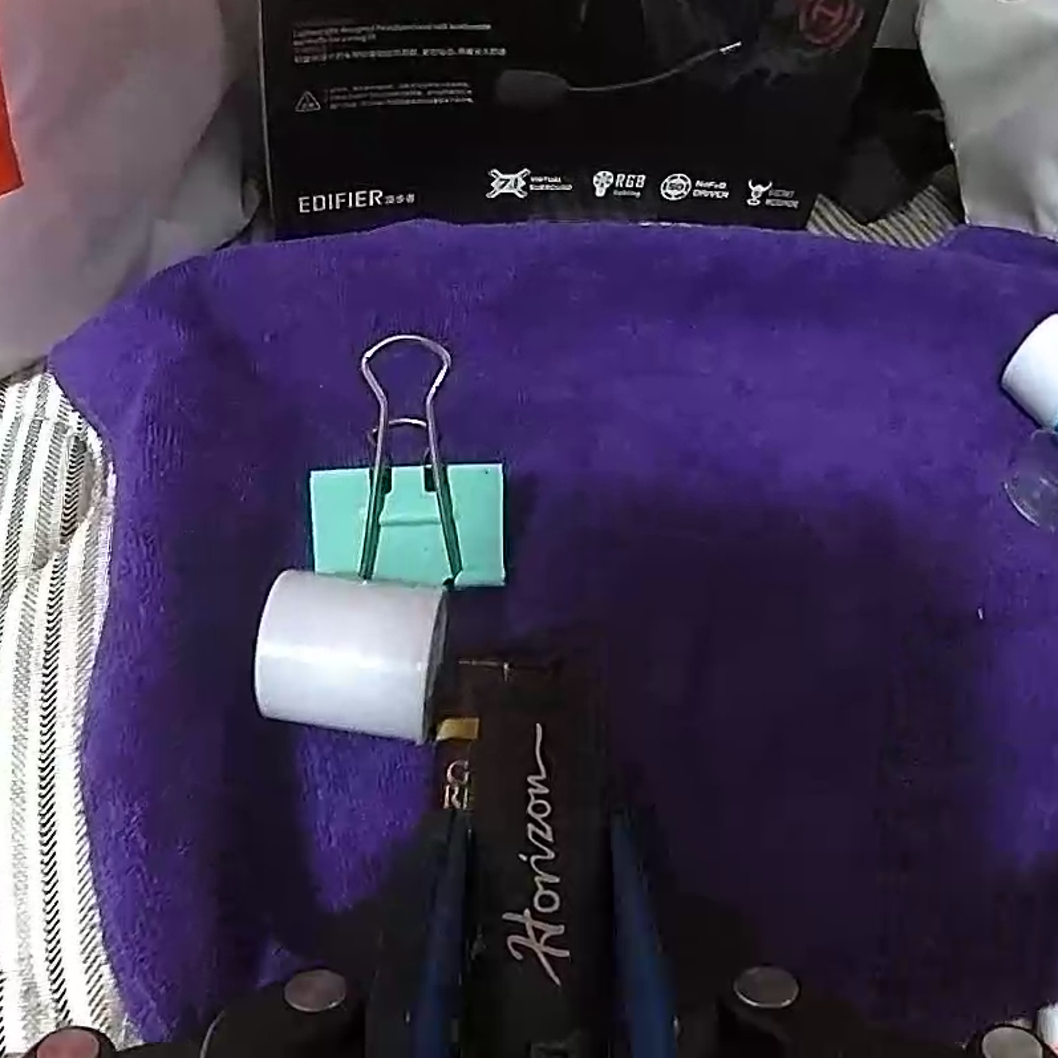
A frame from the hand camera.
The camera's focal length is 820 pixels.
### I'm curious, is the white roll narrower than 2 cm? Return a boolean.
False

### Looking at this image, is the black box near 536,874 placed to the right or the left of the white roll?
Right.

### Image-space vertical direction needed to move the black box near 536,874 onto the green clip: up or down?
Up.

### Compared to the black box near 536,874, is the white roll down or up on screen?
Up.

